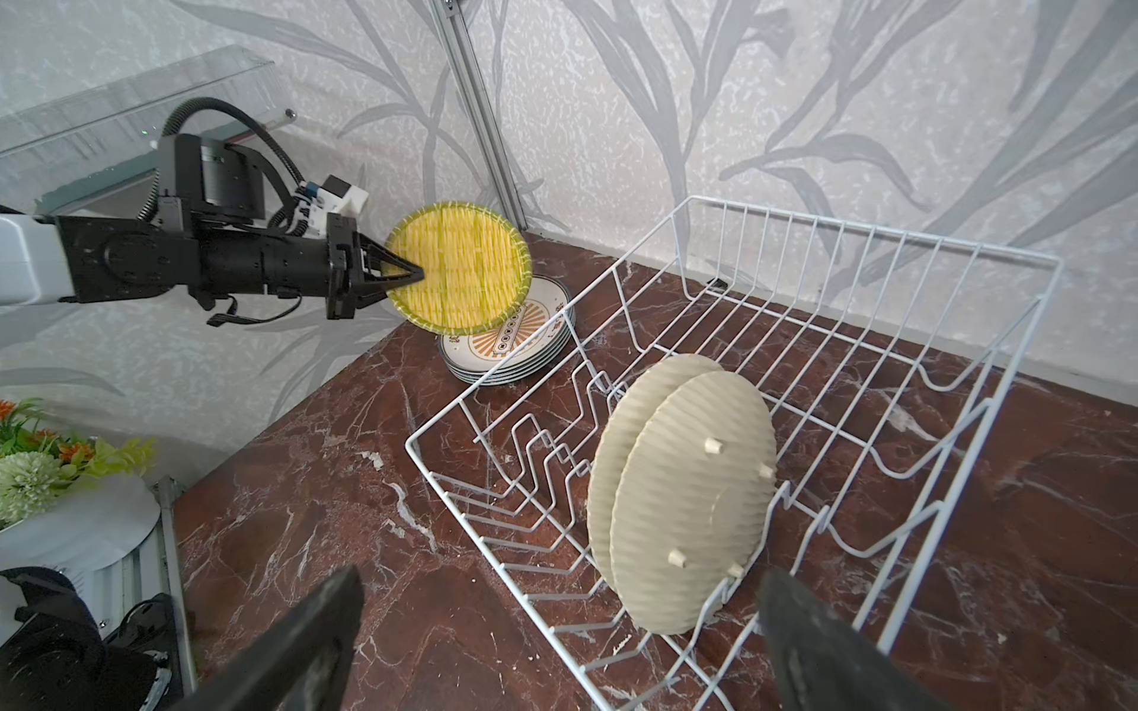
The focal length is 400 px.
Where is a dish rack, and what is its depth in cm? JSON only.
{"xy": [824, 304], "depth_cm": 51.1}
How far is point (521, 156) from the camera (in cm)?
76.2
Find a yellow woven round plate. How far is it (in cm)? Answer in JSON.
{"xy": [460, 240], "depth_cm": 51.1}
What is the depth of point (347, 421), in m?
0.582
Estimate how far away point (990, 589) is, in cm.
28.5
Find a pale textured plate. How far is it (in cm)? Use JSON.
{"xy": [693, 497], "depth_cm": 25.4}
